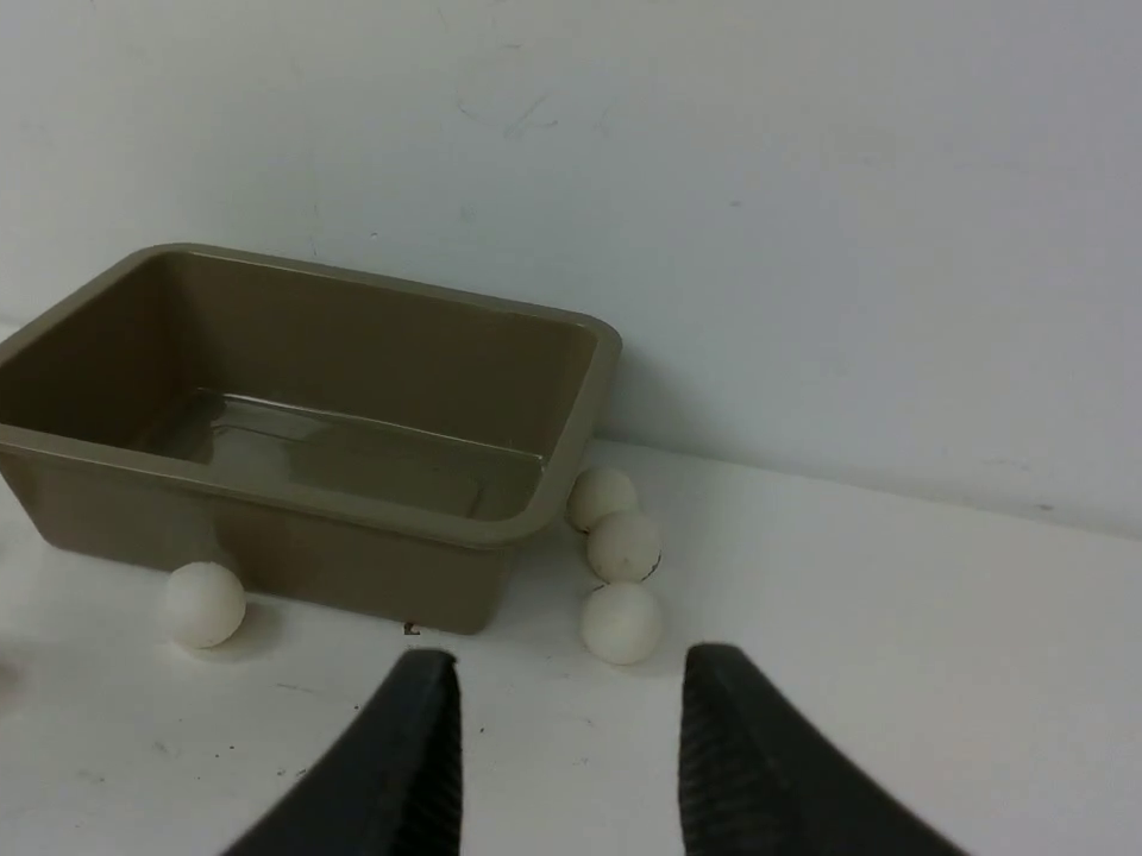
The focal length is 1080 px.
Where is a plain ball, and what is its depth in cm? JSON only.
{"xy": [623, 614], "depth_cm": 51.3}
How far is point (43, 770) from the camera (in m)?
0.456
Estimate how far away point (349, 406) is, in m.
0.695
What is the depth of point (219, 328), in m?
0.687
